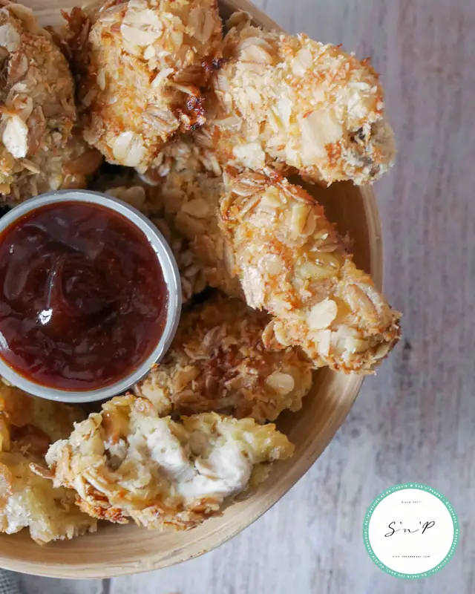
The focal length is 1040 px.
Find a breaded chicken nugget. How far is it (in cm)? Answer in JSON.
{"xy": [162, 463], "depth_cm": 31.5}
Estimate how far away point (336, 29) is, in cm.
39.7
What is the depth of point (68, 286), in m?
0.328
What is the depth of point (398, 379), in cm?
40.3
